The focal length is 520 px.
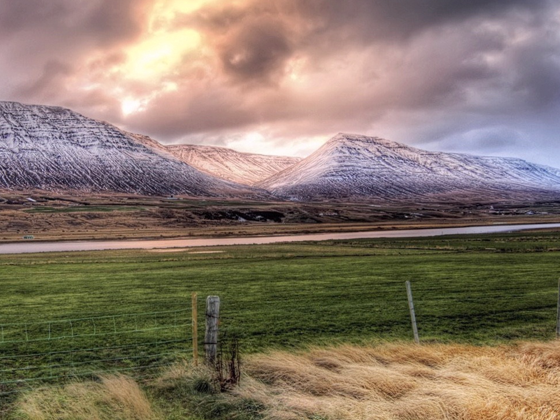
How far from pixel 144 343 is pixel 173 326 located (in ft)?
7.98

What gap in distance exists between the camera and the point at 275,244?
66.6 meters

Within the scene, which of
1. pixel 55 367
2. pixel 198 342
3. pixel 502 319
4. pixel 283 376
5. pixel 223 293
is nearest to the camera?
pixel 283 376

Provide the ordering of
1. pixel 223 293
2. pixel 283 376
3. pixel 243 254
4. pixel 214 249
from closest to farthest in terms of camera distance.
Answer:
pixel 283 376 → pixel 223 293 → pixel 243 254 → pixel 214 249

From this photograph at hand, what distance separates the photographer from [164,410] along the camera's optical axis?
341 inches

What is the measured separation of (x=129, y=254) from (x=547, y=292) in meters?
39.9

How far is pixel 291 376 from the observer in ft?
32.7

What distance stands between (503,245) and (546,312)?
139 feet

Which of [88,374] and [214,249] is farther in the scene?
[214,249]

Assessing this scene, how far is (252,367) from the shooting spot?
10.7m

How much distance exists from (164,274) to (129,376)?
25217 millimetres

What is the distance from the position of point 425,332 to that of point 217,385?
931cm

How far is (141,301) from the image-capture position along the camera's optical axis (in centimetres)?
2392

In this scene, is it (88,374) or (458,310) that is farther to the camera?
(458,310)

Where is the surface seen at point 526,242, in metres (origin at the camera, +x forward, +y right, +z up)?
(63.17, 27.44, -3.64)

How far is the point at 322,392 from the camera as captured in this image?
9227mm

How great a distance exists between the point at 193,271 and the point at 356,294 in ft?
49.5

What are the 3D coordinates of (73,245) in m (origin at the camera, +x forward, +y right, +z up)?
(73.97, -30.32, -5.23)

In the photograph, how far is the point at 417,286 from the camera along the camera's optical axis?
2791cm

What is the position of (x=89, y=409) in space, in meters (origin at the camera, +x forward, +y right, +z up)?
(8.34, -3.10, -3.24)

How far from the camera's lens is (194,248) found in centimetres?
6288

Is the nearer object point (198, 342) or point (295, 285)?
point (198, 342)

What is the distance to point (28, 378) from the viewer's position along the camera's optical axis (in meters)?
11.2
